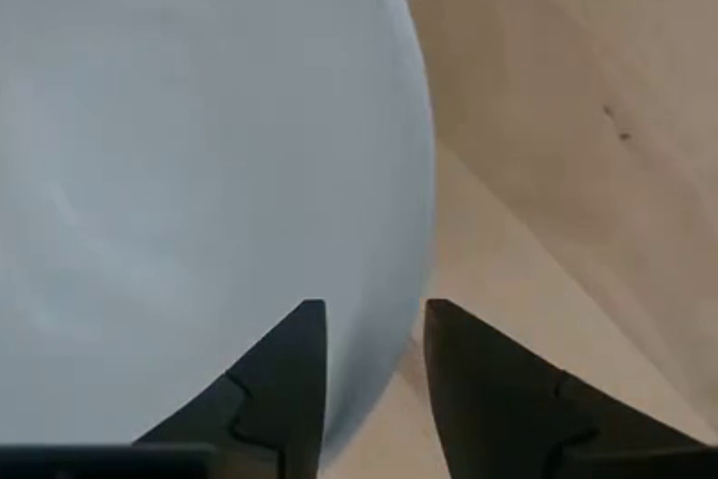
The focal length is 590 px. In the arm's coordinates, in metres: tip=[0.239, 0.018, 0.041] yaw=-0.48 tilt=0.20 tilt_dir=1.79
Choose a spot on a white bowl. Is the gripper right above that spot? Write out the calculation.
White bowl: at (94, 134)
Spot straight below the gripper: (393, 252)
Offset right in the image ≈ -0.084 m
Offset up in the image ≈ 0.031 m
Image right, in the arm's axes = (cos(yaw), sin(yaw)) = (cos(-0.48), sin(-0.48)) = (0.887, -0.462)
Image up, in the arm's axes = (-sin(yaw), cos(yaw)) = (0.462, 0.887)
Move = offset right × image right + offset up × image up = -0.084 × (0.887, -0.462) + 0.031 × (0.462, 0.887) = (-0.060, 0.066) m
Target = tip + move = (0.239, 0.018) + (-0.060, 0.066) = (0.179, 0.084) m
Distance to move = √((-0.060)² + 0.066²) = 0.089 m
Lined up (within 0.02 m)? 0.089 ≥ 0.02, so no
